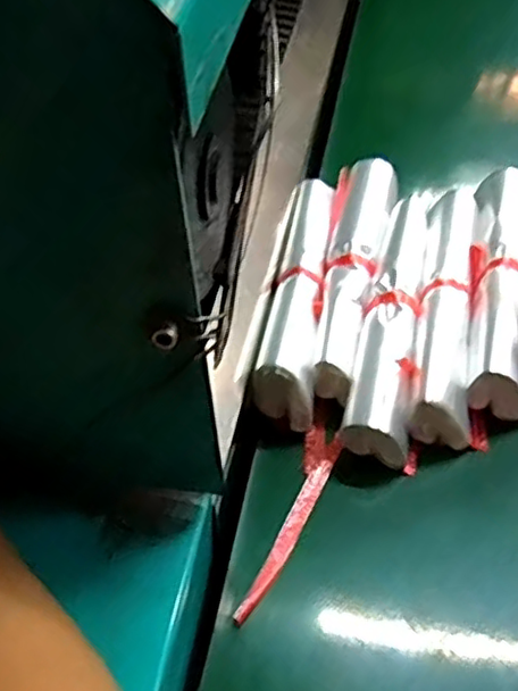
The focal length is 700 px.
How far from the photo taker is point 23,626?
0.269 metres

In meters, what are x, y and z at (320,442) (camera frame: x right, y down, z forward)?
(0.044, 0.071, 0.484)

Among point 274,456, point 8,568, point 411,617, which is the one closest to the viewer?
point 8,568

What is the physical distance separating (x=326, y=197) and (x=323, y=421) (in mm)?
185

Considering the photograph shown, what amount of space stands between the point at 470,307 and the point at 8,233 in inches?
13.50

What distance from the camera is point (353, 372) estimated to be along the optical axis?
47.2 cm

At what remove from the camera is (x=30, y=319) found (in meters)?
0.291

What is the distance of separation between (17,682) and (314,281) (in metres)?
0.338

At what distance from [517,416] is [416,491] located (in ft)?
0.301

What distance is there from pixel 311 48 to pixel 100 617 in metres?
0.574

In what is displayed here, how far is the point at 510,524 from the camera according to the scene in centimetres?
45.3

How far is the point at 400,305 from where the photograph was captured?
494 millimetres

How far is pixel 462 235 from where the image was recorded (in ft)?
1.744

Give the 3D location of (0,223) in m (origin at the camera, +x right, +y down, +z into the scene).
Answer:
(-0.089, -0.040, 0.259)

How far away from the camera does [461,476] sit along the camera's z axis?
1.549ft

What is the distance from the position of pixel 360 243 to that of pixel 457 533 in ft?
0.727

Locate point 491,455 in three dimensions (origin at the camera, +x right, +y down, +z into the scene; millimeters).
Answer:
(164, 80, 479)

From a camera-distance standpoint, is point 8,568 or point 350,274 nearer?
point 8,568

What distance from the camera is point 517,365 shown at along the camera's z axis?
0.472m

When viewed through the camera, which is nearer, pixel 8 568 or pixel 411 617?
pixel 8 568

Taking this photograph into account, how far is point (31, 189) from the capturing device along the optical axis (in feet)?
0.803

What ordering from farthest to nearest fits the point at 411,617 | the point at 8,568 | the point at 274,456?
the point at 274,456 → the point at 411,617 → the point at 8,568
